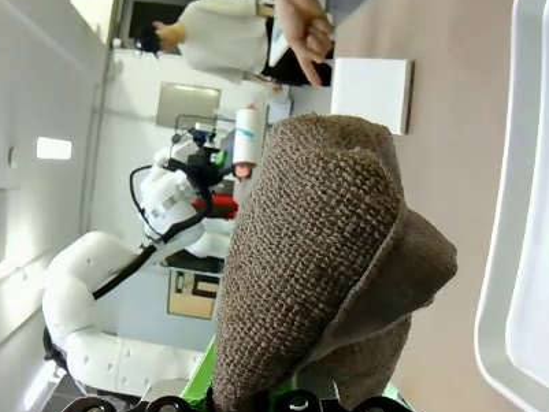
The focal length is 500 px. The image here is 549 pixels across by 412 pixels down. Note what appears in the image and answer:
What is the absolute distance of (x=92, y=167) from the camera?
5.824 meters

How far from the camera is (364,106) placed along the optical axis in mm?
706

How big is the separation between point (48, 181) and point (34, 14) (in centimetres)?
158.4

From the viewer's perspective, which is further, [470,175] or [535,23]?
[470,175]

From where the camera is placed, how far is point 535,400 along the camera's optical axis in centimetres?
31.7

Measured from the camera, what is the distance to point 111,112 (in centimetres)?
581.1

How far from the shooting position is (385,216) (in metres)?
0.109

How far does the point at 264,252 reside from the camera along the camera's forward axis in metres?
0.113

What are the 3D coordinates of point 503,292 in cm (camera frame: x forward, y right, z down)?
(39.6, 19.7, 7.3)

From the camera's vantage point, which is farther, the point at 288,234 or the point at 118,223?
the point at 118,223

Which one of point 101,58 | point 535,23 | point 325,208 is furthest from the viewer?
point 101,58

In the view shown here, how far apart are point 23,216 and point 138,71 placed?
8.926ft

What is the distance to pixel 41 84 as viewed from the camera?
3.796 m

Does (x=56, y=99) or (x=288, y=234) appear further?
(x=56, y=99)

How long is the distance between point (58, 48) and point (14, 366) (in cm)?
284.4

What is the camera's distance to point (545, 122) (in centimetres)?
37.7

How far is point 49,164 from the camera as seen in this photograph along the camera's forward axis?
4293 millimetres

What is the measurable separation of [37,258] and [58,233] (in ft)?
1.927

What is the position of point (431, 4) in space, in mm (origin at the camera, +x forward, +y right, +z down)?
(624, 219, -272)

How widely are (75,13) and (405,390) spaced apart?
4.830 m

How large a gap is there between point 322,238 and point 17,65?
3.768 metres

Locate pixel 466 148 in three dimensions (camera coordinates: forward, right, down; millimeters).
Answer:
(521, 211, -62)

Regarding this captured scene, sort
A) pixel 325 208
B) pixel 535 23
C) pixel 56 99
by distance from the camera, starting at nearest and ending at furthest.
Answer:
1. pixel 325 208
2. pixel 535 23
3. pixel 56 99
